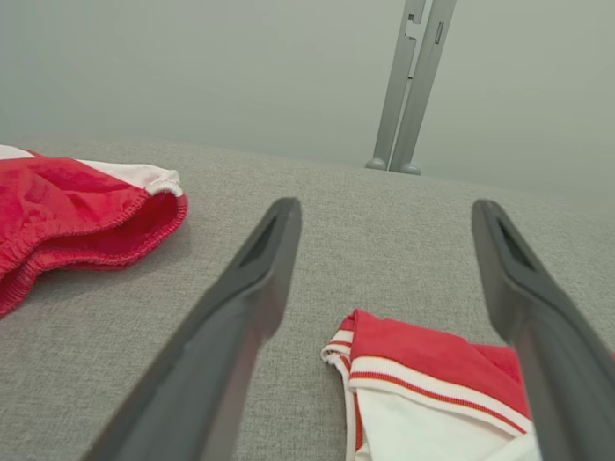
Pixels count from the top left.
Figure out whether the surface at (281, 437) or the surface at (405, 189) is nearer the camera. the surface at (281, 437)
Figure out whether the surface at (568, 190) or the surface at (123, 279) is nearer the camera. the surface at (123, 279)
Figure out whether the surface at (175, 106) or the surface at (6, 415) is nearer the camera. the surface at (6, 415)
